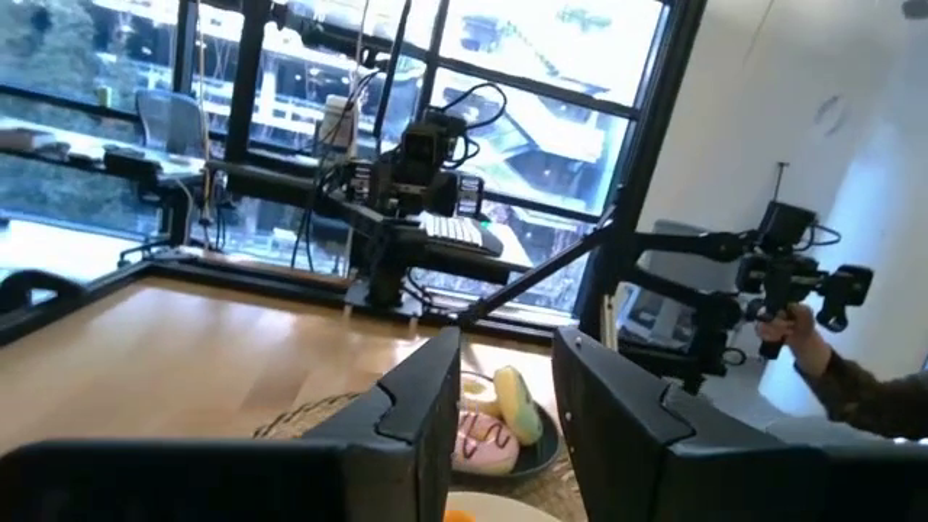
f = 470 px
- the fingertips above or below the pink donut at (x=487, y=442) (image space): above
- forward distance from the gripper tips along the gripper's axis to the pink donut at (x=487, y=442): 255 mm
